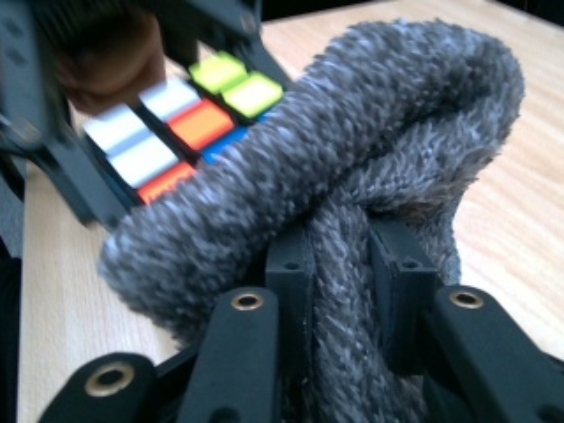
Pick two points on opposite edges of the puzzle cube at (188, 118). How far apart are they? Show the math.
Physical size ≈ 5.5 cm
Endpoints: (109, 168), (261, 73)
Apparent size = sqrt((261 - 109)^2 + (168 - 73)^2) = 179 px
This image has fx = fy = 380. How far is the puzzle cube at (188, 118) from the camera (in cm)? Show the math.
Depth = focal length * physical size / apparent size = 380 * 5.5 / 179 = 11.7 cm
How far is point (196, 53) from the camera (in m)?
0.164
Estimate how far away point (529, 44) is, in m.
0.439
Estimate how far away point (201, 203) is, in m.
0.074
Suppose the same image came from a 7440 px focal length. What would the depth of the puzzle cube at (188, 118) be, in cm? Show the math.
Depth = focal length * physical size / apparent size = 7440 * 5.5 / 179 = 228.6 cm
